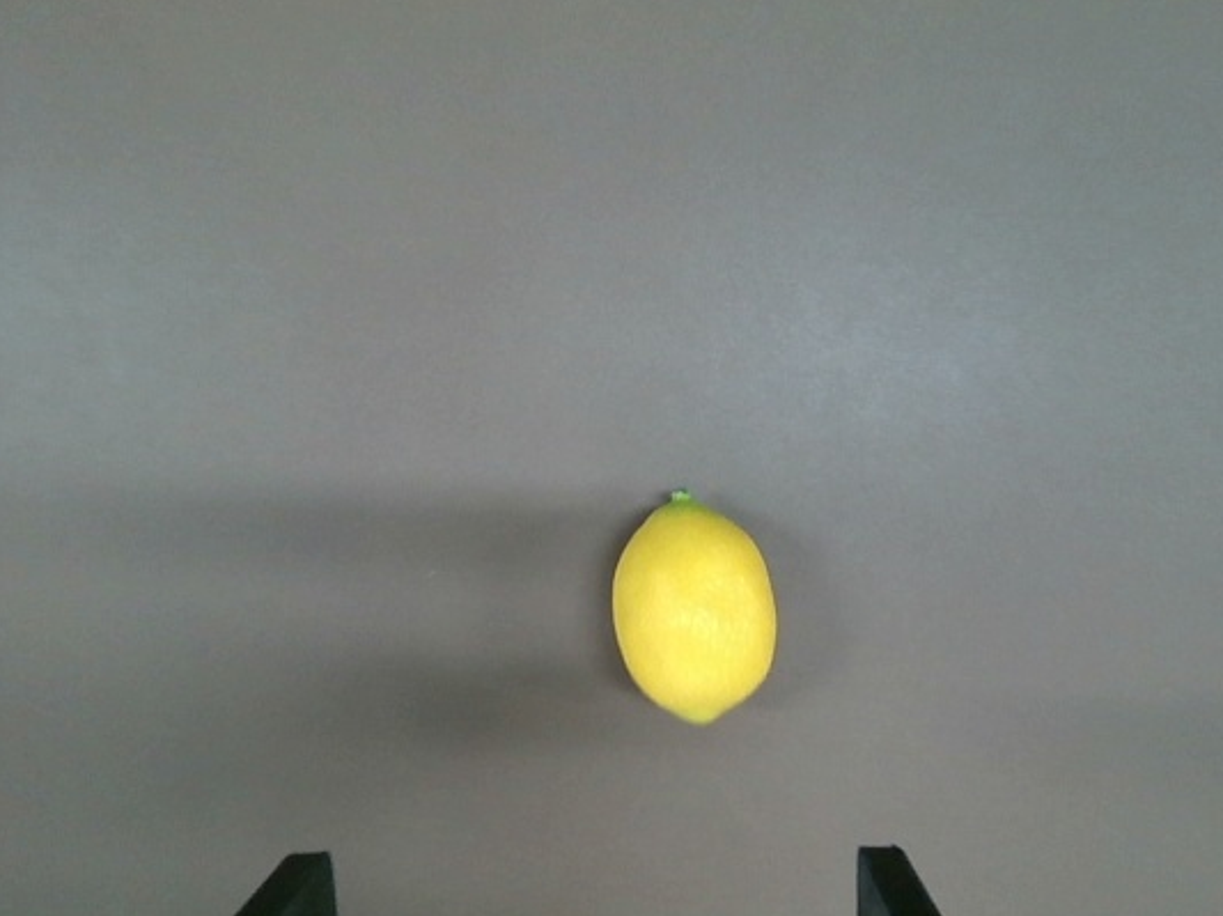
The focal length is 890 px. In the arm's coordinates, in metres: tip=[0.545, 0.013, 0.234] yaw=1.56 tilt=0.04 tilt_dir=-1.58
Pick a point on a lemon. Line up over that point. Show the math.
Lemon: pixel (694, 616)
Where the gripper would land: (645, 634)
Offset right in the picture ≈ 0.020 m
Offset up in the picture ≈ 0.007 m
Picture right, in the arm's axes = (cos(yaw), sin(yaw)) = (cos(1.56), sin(1.56)) = (0.011, 1.000)
Picture up, in the arm's axes = (-sin(yaw), cos(yaw)) = (-1.000, 0.011)
Move = offset right × picture right + offset up × picture up = 0.020 × (0.011, 1.000) + 0.007 × (-1.000, 0.011) = (-0.007, 0.020) m
Goal = tip + move = (0.545, 0.013) + (-0.007, 0.020) = (0.538, 0.033) m
Length of the move = √((-0.007)² + 0.020²) = 0.021 m
Already lined up (within 0.02 m)? 0.021 ≥ 0.02, so no
